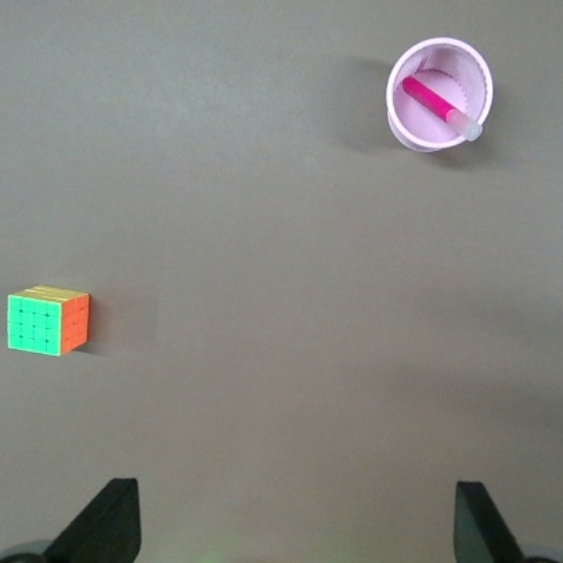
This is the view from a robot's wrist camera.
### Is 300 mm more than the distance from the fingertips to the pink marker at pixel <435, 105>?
no

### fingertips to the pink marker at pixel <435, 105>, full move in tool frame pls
right by 104 mm, then up by 222 mm, then forward by 348 mm

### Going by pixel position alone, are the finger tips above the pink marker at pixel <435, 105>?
no

